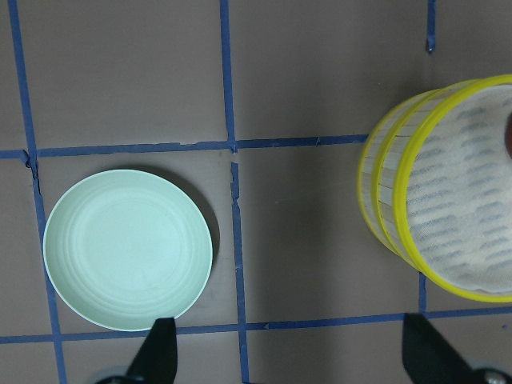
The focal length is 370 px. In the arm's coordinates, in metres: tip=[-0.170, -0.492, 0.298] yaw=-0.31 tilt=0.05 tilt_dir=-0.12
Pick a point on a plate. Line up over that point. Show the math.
Plate: pixel (126, 243)
Going straight down, the gripper lands at: (258, 213)
Gap right in the image ≈ -0.166 m
Gap up in the image ≈ -0.034 m
Image right, in the arm's axes = (cos(yaw), sin(yaw)) = (cos(-0.31), sin(-0.31)) = (0.952, -0.305)
Image up, in the arm's axes = (-sin(yaw), cos(yaw)) = (0.305, 0.952)
Move = gap right × image right + gap up × image up = -0.166 × (0.952, -0.305) + (-0.034) × (0.305, 0.952) = (-0.168, 0.018) m
New position = tip + move = (-0.170, -0.492) + (-0.168, 0.018) = (-0.338, -0.474) m
Distance to move = √((-0.168)² + 0.018²) = 0.169 m
Already lined up (within 0.02 m)? 0.169 ≥ 0.02, so no
